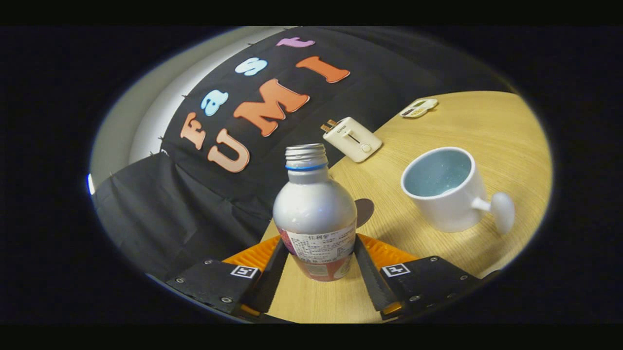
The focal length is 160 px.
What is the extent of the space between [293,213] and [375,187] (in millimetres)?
294

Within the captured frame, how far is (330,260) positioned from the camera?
4.67 inches

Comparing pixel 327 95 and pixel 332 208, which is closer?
pixel 332 208

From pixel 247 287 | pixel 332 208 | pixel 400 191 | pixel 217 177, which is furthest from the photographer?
pixel 217 177

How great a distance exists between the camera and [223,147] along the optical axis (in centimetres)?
95.2

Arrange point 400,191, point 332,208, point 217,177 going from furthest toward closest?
point 217,177 → point 400,191 → point 332,208

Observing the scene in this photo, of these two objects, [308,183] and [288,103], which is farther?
[288,103]

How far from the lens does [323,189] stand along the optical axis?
10.9 centimetres

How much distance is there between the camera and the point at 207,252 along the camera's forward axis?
0.827 metres

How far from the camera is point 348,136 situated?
1.593ft

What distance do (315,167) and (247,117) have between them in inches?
36.44

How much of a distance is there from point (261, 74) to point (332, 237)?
95.7cm

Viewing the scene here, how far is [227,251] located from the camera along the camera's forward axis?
0.952 meters

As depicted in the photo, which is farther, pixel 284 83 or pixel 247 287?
pixel 284 83

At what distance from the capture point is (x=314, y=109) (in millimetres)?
747

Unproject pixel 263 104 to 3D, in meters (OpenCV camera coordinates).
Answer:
(-0.290, -0.494, 0.764)

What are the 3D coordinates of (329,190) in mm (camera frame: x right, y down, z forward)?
(10, 7, 110)

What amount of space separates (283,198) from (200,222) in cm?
123.1

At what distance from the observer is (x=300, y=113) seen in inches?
30.30

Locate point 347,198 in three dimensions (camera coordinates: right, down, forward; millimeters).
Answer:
(23, 14, 114)

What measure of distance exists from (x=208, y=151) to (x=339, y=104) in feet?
3.215

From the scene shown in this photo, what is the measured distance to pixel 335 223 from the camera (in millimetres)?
104

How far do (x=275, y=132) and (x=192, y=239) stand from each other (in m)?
1.020
